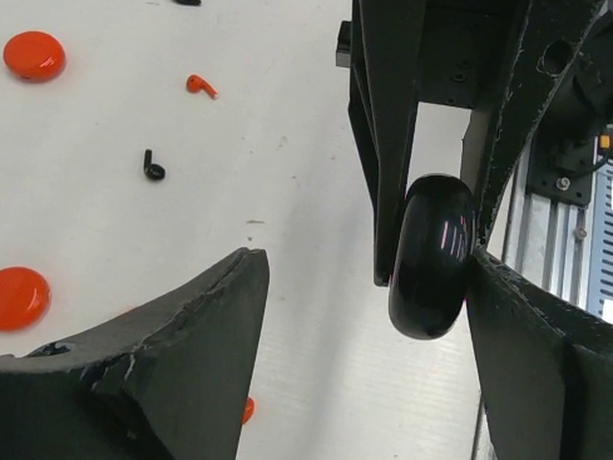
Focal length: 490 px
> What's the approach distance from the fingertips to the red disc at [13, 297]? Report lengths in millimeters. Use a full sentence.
The remaining forward travel before the fingers are even with the red disc at [13, 297] is 93 mm.
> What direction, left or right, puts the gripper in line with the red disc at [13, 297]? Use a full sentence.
To bring the tool in line with the red disc at [13, 297], nudge it left.
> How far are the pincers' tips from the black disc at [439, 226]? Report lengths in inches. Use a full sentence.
Measured at the fingertips, my distance to the black disc at [439, 226] is 1.2 in.
